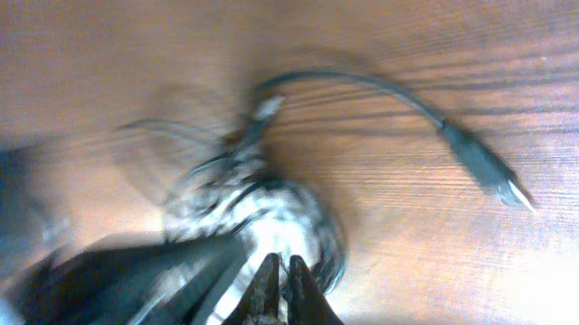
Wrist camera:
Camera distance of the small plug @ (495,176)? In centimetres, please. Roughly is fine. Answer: 13
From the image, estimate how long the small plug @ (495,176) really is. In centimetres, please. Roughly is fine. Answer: 5
